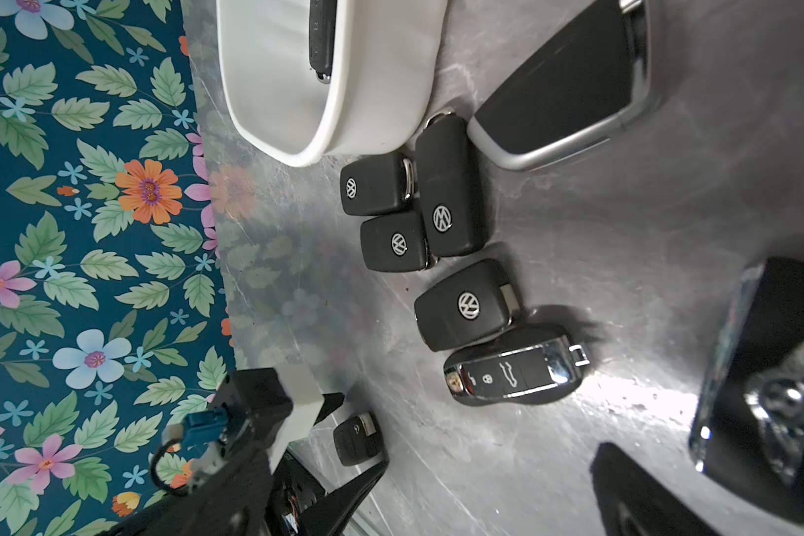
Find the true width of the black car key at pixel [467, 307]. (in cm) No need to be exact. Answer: 3
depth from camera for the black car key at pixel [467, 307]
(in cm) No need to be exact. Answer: 16
